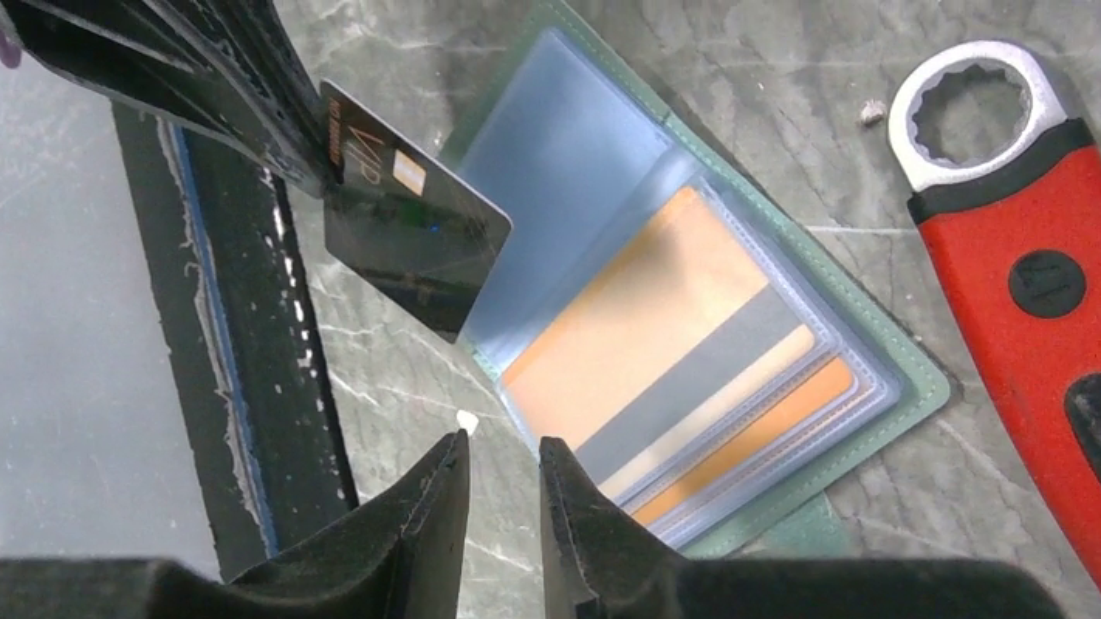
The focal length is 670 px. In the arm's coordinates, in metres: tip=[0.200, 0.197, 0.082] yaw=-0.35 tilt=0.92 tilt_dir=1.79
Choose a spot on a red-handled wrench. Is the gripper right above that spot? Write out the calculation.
Red-handled wrench: pixel (1036, 232)
Going straight down, the gripper lands at: (613, 414)
Error right in the picture ≈ 0.093 m
Error up in the picture ≈ 0.048 m
Picture right, in the arm's axes = (cos(yaw), sin(yaw)) = (cos(-0.35), sin(-0.35)) = (0.939, -0.343)
Picture up, in the arm's axes = (-sin(yaw), cos(yaw)) = (0.343, 0.939)
Move = error right × picture right + error up × picture up = 0.093 × (0.939, -0.343) + 0.048 × (0.343, 0.939) = (0.104, 0.013) m
New position = tip + move = (0.200, 0.197) + (0.104, 0.013) = (0.304, 0.210) m
Distance to move = √(0.104² + 0.013²) = 0.105 m
Lined up (within 0.02 m)? 0.105 ≥ 0.02, so no
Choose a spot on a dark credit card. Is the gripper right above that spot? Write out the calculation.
Dark credit card: pixel (415, 228)
Going straight down, the gripper lands at: (613, 414)
Error right in the picture ≈ -0.041 m
Error up in the picture ≈ 0.051 m
Picture right, in the arm's axes = (cos(yaw), sin(yaw)) = (cos(-0.35), sin(-0.35)) = (0.939, -0.343)
Picture up, in the arm's axes = (-sin(yaw), cos(yaw)) = (0.343, 0.939)
Move = error right × picture right + error up × picture up = -0.041 × (0.939, -0.343) + 0.051 × (0.343, 0.939) = (-0.021, 0.062) m
New position = tip + move = (0.200, 0.197) + (-0.021, 0.062) = (0.179, 0.259) m
Distance to move = √((-0.021)² + 0.062²) = 0.065 m
Lined up (within 0.02 m)? 0.065 ≥ 0.02, so no
